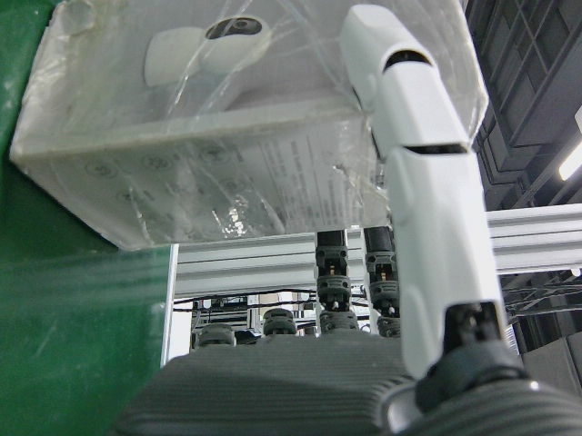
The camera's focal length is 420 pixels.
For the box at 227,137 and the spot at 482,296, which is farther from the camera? The box at 227,137.
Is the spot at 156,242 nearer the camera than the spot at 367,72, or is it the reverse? The spot at 367,72.
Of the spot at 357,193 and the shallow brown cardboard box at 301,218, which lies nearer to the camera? The camera can't see the shallow brown cardboard box from here.
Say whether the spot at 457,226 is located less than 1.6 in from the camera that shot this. No.
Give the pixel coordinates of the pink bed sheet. This photo doesn't show any pink bed sheet.
